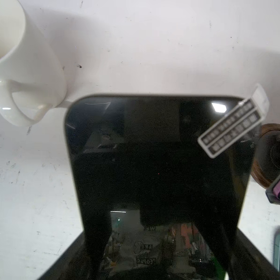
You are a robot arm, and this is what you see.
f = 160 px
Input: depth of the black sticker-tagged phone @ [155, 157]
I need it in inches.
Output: 2.4 inches.
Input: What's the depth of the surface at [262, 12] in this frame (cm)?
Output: 25.8 centimeters.
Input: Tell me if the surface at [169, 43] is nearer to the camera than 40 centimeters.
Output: Yes.
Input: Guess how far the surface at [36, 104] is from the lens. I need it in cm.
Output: 19.8 centimeters.
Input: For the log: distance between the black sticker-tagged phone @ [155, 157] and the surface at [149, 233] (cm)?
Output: 3.7 centimeters.
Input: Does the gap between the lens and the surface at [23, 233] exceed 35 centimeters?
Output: No.
